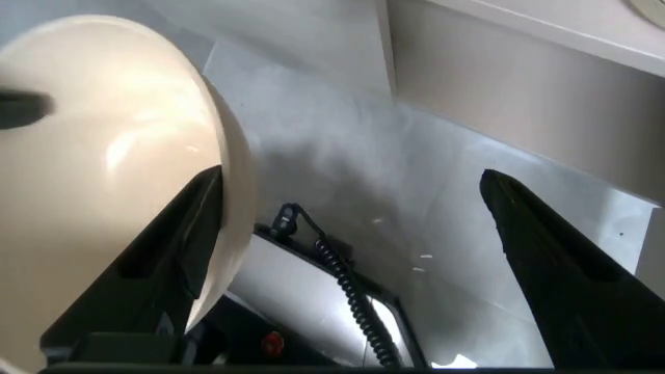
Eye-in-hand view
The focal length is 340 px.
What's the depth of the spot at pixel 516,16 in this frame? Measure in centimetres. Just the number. 23.2
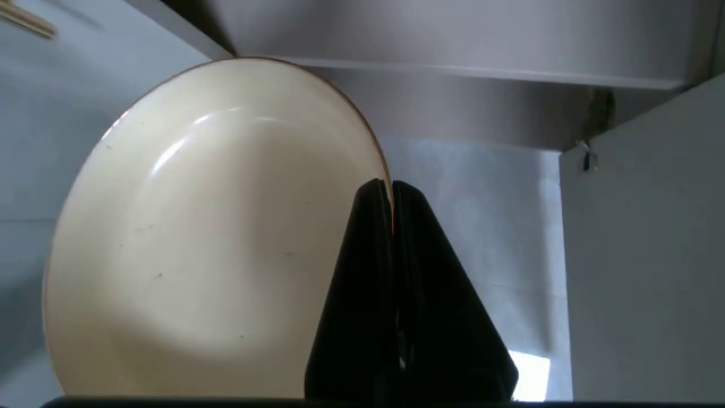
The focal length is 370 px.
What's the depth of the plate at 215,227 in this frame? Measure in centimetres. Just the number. 17.5
